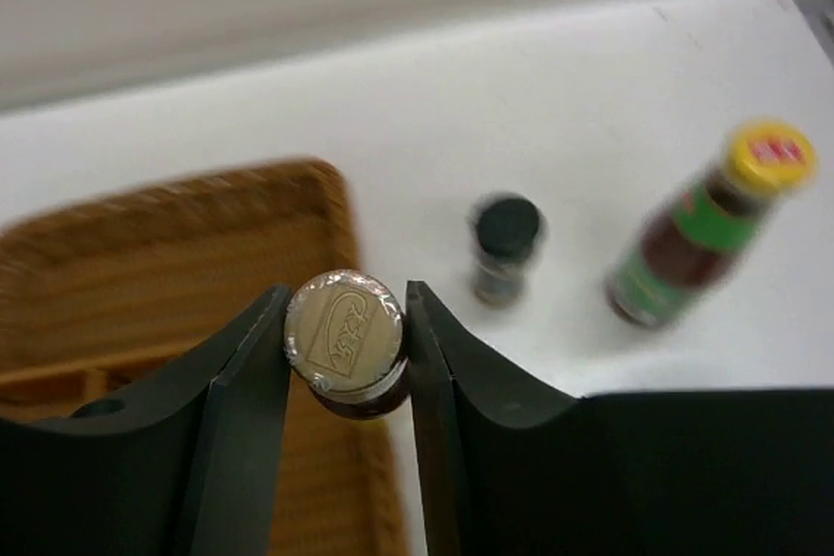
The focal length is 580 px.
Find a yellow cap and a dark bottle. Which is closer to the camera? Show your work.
Yellow cap: at (771, 158), depth: about 23.8 cm
Dark bottle: at (347, 334), depth: about 13.2 cm
Compare the depths: 13.2 < 23.8
Closer: dark bottle
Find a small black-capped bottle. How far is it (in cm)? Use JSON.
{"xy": [505, 246], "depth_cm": 32.7}
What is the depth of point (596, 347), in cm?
39.6
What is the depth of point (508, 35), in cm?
52.8
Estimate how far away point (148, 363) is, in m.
0.382
